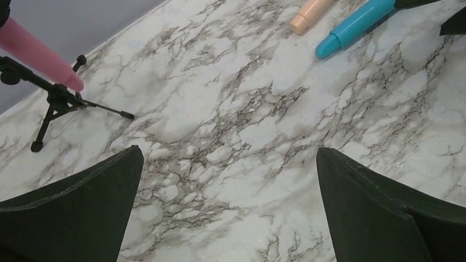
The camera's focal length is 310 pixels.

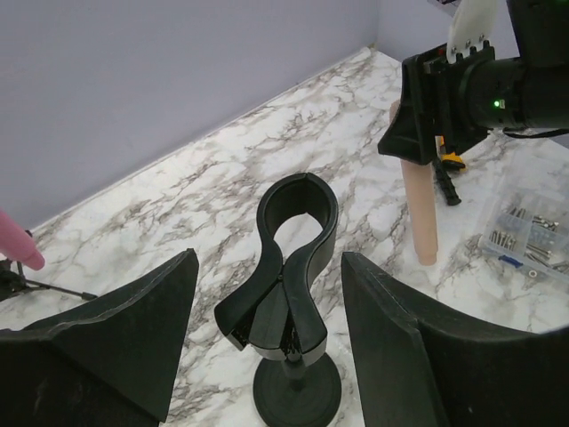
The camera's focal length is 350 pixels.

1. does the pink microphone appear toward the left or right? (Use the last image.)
left
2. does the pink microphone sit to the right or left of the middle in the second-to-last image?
left
